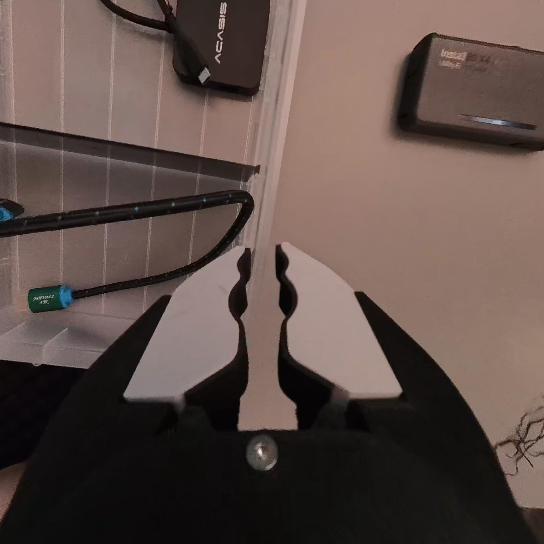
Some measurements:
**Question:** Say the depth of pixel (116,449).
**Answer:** 5.4 centimeters

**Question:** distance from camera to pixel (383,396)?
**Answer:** 6.5 centimeters

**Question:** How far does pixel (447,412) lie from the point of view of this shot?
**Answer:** 6.2 centimeters

